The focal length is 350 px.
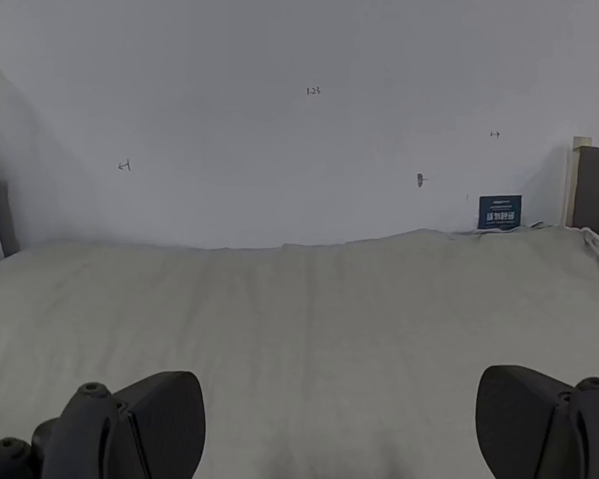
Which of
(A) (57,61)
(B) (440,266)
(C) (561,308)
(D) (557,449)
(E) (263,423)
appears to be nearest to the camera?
(D) (557,449)

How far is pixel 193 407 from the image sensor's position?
0.343 ft

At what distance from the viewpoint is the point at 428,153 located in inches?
40.19

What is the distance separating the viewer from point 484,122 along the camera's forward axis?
0.982 metres

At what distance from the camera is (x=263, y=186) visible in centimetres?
106.8

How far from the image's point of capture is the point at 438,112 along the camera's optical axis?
0.980 m

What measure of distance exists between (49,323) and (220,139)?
0.708 m

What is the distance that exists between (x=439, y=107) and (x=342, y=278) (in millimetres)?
641

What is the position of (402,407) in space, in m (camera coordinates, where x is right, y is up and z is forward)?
(0.124, -0.214, 0.392)

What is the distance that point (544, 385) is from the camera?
0.243 feet

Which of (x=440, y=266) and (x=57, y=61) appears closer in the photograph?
(x=440, y=266)

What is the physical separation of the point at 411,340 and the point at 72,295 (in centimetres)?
73.7

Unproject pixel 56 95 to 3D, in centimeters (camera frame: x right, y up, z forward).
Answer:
(-89.6, 48.9, 98.8)

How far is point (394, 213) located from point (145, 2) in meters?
1.088

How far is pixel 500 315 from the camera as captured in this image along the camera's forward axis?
546mm

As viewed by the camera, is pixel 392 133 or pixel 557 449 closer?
pixel 557 449

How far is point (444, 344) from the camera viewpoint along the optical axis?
0.501m

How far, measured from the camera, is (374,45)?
3.042 feet

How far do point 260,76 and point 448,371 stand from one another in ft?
3.031

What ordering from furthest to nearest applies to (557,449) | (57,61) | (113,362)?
(57,61) → (113,362) → (557,449)

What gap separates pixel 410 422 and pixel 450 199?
865 mm

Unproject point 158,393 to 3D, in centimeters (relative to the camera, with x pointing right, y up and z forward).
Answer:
(-4.1, -4.3, 8.8)

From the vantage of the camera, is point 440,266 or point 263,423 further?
point 440,266
